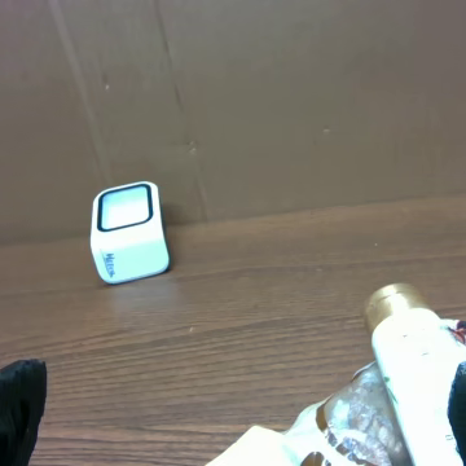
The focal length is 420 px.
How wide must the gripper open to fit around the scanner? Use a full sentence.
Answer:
The scanner is roughly 9.1 cm across.
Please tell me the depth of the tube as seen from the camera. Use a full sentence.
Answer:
Relative to the camera, the tube sits at a depth of 24.7 cm.
